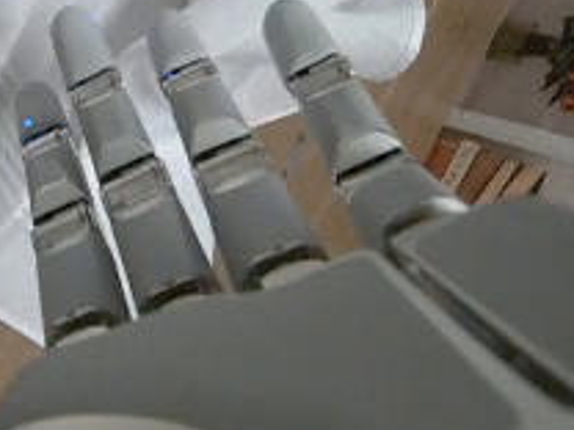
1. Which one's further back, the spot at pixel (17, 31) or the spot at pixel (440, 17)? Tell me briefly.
My answer is the spot at pixel (440, 17).
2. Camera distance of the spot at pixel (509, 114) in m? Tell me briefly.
It's about 0.67 m away.
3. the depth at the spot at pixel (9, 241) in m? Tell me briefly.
Maybe 0.24 m.
